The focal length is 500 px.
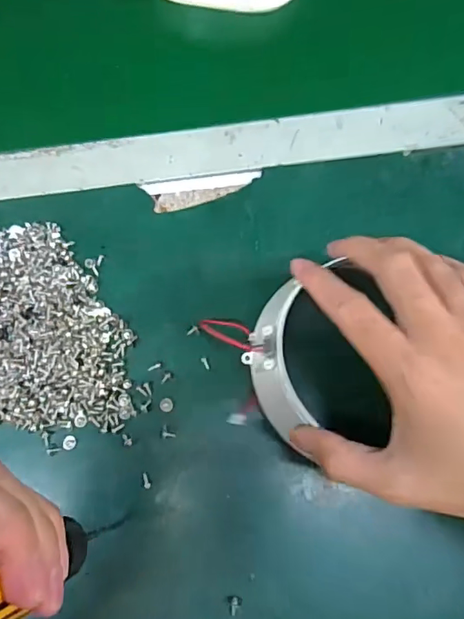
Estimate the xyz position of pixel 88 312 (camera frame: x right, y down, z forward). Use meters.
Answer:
(-0.096, 0.001, 0.321)

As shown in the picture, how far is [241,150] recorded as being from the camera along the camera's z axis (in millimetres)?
361

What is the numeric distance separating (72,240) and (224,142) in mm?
133

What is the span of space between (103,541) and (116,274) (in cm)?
16.3

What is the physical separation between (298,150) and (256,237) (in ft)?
0.257

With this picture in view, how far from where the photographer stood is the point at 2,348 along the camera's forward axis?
0.306 m

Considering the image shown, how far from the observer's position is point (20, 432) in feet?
0.991

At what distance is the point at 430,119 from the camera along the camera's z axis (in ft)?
1.226

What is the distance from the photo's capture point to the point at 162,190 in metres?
0.351

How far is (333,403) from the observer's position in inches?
10.19

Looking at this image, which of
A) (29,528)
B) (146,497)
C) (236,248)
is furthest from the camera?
(236,248)

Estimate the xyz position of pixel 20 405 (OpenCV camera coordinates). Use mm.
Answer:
(-134, 60, 304)

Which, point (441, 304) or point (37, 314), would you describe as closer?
point (441, 304)

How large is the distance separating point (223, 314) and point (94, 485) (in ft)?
0.430

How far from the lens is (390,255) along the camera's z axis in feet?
0.838

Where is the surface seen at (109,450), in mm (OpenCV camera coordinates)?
(-77, 86, 306)

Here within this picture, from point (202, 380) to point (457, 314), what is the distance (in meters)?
0.149

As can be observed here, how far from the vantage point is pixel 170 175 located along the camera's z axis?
13.95 inches

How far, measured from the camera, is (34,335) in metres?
0.311

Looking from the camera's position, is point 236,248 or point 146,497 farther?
point 236,248

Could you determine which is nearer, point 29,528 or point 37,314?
point 29,528

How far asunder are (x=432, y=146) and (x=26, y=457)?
1.140ft

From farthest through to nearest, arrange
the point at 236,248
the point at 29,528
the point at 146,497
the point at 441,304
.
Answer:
the point at 236,248
the point at 146,497
the point at 441,304
the point at 29,528
